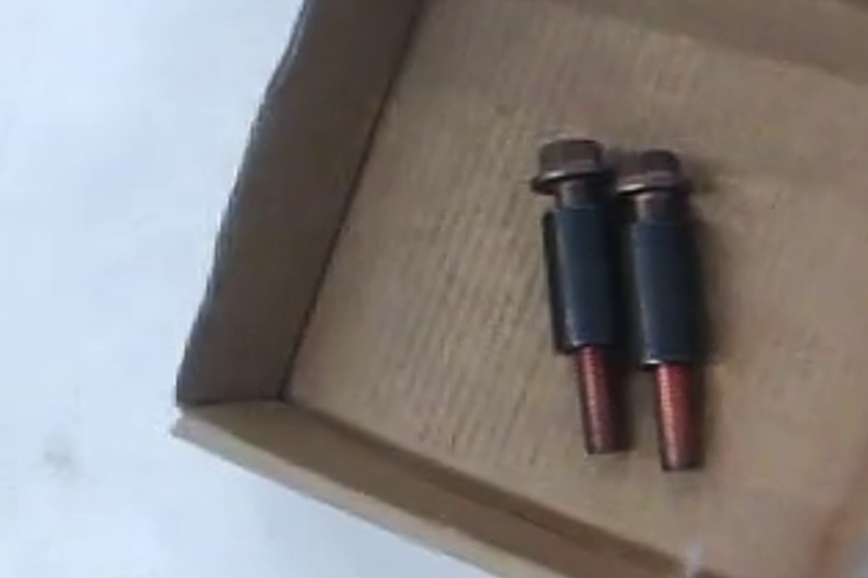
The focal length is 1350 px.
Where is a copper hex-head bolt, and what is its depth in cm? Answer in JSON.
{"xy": [648, 180], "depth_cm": 29.7}
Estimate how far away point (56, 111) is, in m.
0.363
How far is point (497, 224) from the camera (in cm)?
32.2
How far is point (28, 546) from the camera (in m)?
0.361
